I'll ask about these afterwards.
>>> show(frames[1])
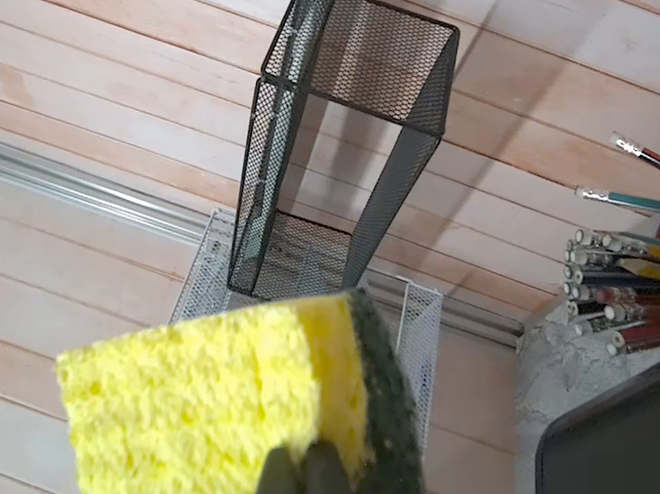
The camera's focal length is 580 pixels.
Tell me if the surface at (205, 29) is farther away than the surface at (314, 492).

yes

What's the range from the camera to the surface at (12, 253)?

about 31.3 inches

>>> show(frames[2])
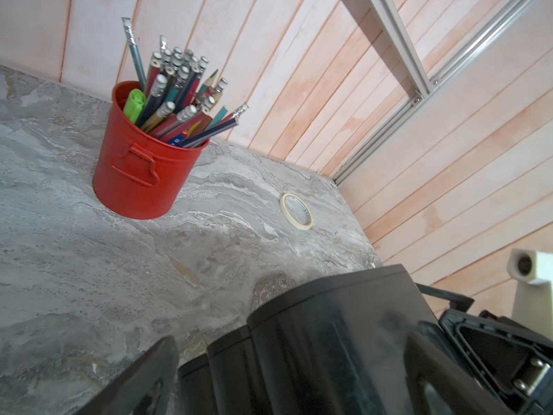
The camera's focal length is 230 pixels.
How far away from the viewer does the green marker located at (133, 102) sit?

about 8.0 inches

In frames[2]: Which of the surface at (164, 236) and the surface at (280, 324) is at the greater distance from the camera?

the surface at (164, 236)

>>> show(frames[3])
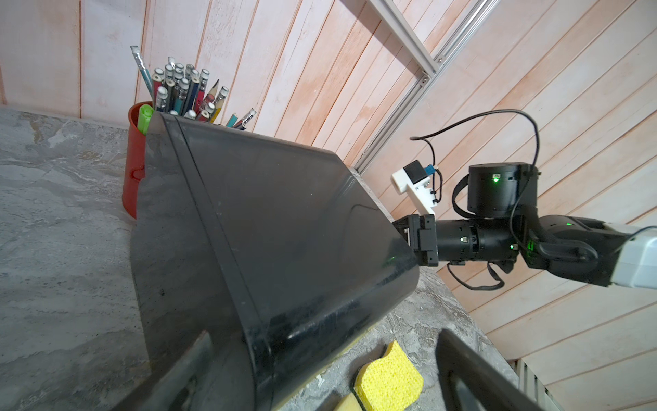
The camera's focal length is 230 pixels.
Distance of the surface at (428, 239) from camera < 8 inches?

no

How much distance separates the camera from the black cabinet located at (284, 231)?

about 5.7 inches

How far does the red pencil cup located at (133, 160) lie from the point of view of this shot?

about 9.5 inches

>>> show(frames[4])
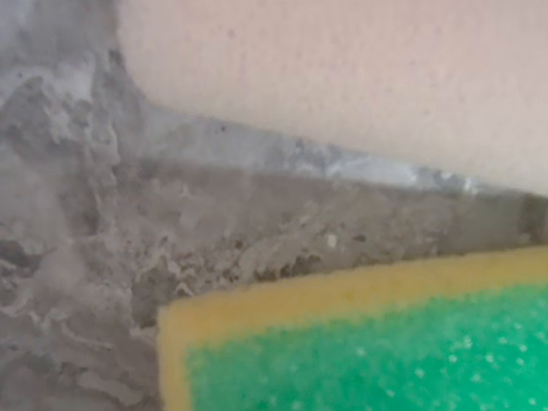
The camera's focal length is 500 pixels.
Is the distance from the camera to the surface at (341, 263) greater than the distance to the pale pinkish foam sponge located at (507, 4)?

yes

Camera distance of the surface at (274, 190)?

about 3.8 inches

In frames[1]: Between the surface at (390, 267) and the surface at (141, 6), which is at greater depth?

the surface at (390, 267)

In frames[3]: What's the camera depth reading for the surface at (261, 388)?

about 3.6 inches

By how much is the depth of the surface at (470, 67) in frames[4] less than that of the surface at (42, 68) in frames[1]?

24.0 inches

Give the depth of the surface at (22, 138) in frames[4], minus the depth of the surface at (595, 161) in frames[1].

-19.8 inches

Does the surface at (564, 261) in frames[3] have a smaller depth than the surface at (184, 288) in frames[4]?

no

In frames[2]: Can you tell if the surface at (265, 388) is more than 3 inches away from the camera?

yes

